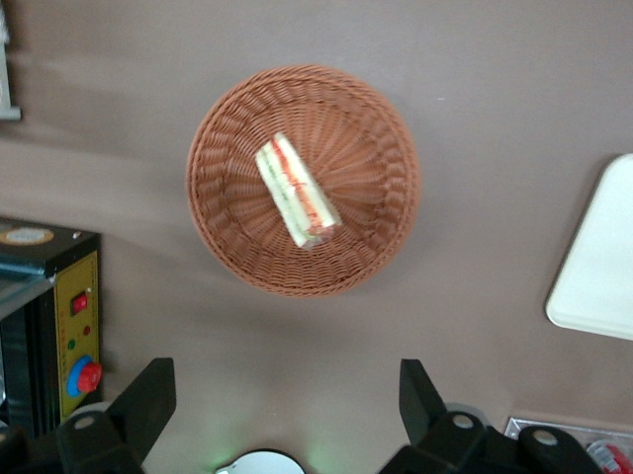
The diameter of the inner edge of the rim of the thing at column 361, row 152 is 27 centimeters.
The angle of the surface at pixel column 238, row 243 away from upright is 35°.
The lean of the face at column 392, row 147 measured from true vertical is 28°.
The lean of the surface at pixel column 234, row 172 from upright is 87°.
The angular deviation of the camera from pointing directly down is 18°.
